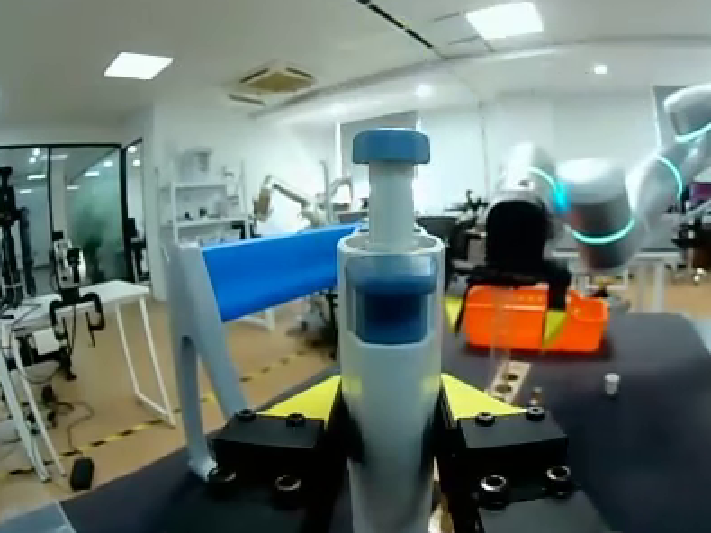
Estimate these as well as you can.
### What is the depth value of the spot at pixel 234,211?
approximately 5.13 metres

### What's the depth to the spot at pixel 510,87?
approximately 4.47 metres

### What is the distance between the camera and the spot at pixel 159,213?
approximately 4.47 metres

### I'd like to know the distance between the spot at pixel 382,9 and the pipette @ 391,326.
approximately 3.26 metres

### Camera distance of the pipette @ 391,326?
approximately 0.08 metres

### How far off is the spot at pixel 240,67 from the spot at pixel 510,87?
approximately 3.48 metres

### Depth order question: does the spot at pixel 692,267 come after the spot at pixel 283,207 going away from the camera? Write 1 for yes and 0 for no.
0

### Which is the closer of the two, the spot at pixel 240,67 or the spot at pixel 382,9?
the spot at pixel 382,9

